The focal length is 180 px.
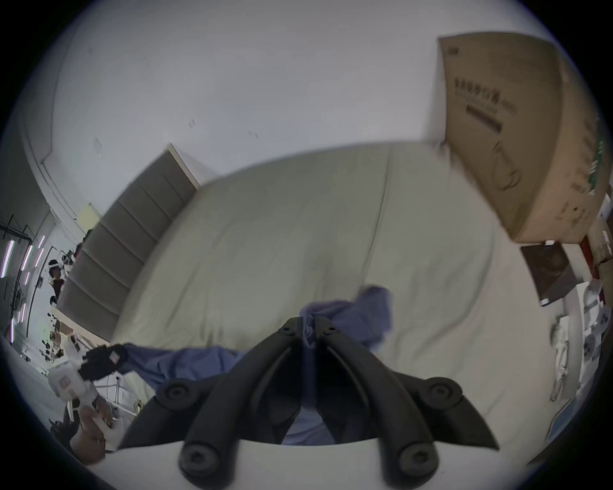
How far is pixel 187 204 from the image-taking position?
3.181 ft

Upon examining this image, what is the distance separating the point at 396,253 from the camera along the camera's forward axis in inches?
13.95

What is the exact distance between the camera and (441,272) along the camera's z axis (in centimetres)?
29.3

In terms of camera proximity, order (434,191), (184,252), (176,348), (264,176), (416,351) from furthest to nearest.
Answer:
(264,176)
(184,252)
(434,191)
(176,348)
(416,351)

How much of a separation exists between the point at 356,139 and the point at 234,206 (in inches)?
24.62

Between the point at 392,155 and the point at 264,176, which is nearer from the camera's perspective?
the point at 392,155

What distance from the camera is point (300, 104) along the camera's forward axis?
644 millimetres

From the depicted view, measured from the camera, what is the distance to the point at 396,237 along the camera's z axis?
0.376m

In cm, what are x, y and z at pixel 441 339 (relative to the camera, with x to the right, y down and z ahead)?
(22.9, 16.1, 22.5)

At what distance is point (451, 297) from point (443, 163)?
1.663ft

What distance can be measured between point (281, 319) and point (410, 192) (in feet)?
1.544

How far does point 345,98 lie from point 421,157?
0.397 metres

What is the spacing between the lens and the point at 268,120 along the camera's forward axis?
0.725 meters

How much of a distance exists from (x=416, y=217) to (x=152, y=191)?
1.245 meters

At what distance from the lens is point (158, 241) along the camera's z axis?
0.812 metres

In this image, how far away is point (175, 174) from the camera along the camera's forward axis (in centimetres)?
91.6

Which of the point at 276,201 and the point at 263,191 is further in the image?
the point at 263,191

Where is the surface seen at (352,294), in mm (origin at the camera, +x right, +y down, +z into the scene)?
(89, 95, 332)

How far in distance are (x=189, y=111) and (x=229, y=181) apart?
0.501 m

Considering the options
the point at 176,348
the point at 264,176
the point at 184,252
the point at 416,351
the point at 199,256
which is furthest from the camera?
the point at 264,176

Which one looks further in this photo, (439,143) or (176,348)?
(439,143)

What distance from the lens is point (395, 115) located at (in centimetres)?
58.9

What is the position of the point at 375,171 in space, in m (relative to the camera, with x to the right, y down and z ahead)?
(0.236, -0.249, 0.554)
